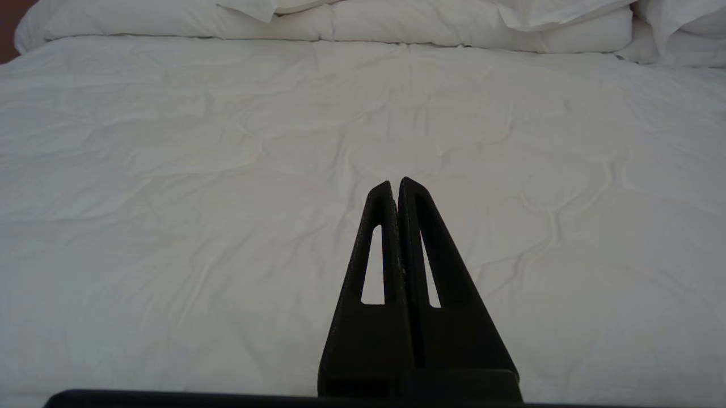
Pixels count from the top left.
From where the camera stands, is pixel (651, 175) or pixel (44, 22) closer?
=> pixel (651, 175)
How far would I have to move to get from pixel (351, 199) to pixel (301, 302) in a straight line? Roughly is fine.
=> approx. 0.18 metres
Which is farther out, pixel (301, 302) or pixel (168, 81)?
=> pixel (168, 81)
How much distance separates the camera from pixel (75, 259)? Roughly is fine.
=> approx. 0.43 metres
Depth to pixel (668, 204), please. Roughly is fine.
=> approx. 0.56 metres
